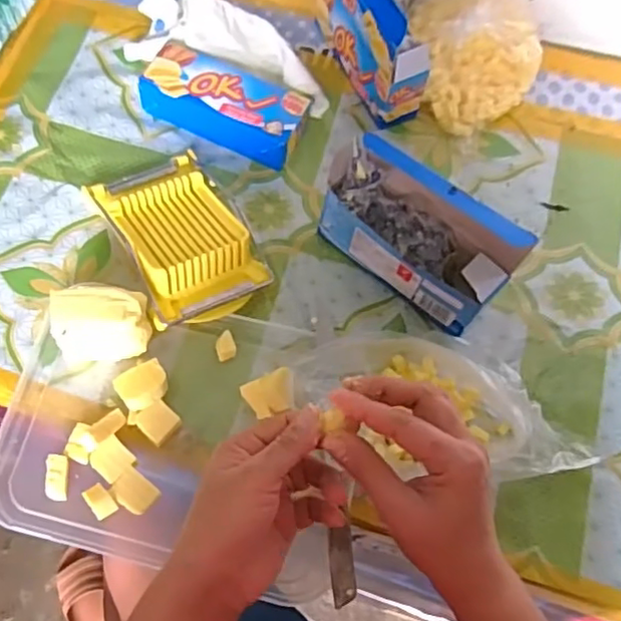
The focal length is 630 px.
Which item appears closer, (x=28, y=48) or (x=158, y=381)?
(x=158, y=381)

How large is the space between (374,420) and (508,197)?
16.48 inches

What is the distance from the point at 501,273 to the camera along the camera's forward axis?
0.579 meters

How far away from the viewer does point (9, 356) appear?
0.551m

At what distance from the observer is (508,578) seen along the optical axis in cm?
37.1

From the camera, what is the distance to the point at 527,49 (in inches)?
29.05

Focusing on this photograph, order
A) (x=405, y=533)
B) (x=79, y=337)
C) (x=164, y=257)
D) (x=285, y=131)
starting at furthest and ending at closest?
(x=285, y=131) → (x=164, y=257) → (x=79, y=337) → (x=405, y=533)

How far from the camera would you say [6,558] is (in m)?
1.123

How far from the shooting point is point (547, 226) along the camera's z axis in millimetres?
701

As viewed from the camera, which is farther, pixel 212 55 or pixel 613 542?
pixel 212 55

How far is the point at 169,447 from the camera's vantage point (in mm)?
541

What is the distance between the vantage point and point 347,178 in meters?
0.611

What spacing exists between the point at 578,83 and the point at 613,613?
560mm

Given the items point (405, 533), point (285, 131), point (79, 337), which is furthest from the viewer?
point (285, 131)

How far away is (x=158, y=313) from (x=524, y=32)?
50.4 cm

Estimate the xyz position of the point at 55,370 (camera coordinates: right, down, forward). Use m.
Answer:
(-0.244, 0.058, 0.558)

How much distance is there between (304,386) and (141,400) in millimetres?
145

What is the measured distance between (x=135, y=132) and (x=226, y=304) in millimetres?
250

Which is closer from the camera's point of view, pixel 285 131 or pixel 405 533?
pixel 405 533

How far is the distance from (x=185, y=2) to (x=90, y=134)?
184 mm

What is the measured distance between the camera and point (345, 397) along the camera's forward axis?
0.377 meters

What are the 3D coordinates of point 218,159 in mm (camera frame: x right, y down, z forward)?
(-107, -161, 692)

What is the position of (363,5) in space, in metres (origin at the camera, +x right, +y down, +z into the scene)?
(0.042, -0.293, 0.662)
